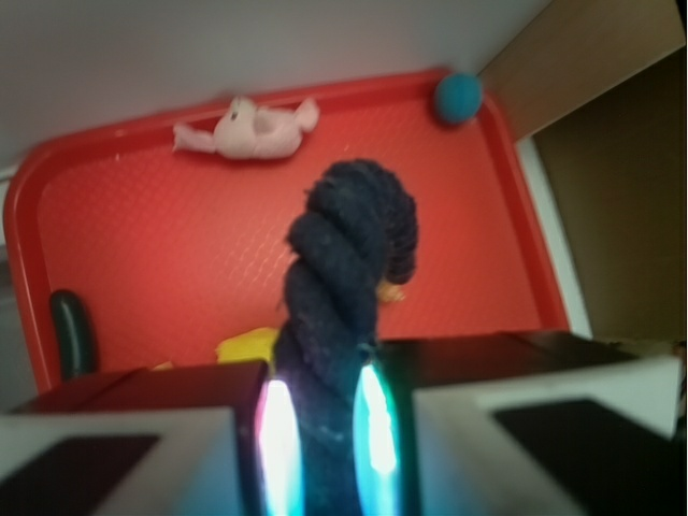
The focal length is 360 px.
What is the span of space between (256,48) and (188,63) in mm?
45

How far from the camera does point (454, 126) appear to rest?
31.0 cm

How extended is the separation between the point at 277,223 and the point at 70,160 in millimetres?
158

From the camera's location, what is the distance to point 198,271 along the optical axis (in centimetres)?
25.7

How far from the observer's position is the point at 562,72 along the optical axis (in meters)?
0.25

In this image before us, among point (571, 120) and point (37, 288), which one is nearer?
point (37, 288)

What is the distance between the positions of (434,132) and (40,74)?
0.29 m

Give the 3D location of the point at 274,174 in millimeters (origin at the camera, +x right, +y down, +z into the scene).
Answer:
(-40, -69, 275)

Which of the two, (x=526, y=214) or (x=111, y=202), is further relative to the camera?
(x=526, y=214)

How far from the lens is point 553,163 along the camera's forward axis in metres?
0.32

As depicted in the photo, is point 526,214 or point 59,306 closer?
point 59,306

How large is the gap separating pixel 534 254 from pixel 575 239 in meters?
0.06

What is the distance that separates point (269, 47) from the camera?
22.8cm

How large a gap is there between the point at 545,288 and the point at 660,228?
0.322 feet

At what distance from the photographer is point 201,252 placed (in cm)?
25.9

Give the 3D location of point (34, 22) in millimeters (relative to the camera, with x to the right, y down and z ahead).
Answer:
(-148, -122, 156)

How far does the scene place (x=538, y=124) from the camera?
28.9cm

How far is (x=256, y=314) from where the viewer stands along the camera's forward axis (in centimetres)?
26.2

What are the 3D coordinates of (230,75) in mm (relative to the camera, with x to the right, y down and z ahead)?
(-67, -131, 243)

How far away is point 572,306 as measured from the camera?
1.056ft

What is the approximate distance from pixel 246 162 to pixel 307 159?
0.05 m
